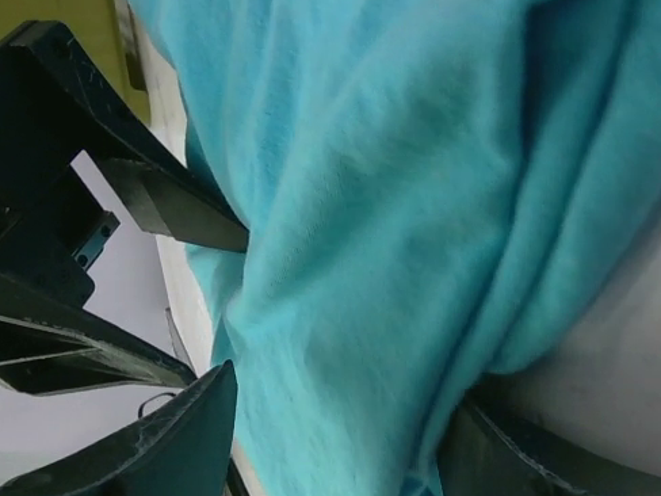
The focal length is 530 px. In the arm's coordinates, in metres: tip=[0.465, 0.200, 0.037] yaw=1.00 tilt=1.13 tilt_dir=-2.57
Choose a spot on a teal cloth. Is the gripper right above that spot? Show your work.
Teal cloth: pixel (442, 153)
Spot straight below the gripper: (332, 377)
Error right in the picture ≈ 0.042 m
Error up in the picture ≈ 0.070 m
Picture right, in the arm's axes = (cos(yaw), sin(yaw)) = (cos(1.00), sin(1.00)) = (0.540, 0.841)
Picture up, in the arm's axes = (-sin(yaw), cos(yaw)) = (-0.841, 0.540)
Move = error right × picture right + error up × picture up = 0.042 × (0.540, 0.841) + 0.070 × (-0.841, 0.540) = (-0.036, 0.073) m
Goal = tip + move = (0.465, 0.200) + (-0.036, 0.073) = (0.429, 0.273) m
Length of the move = √((-0.036)² + 0.073²) = 0.081 m
Lined up (within 0.02 m)? 0.081 ≥ 0.02, so no
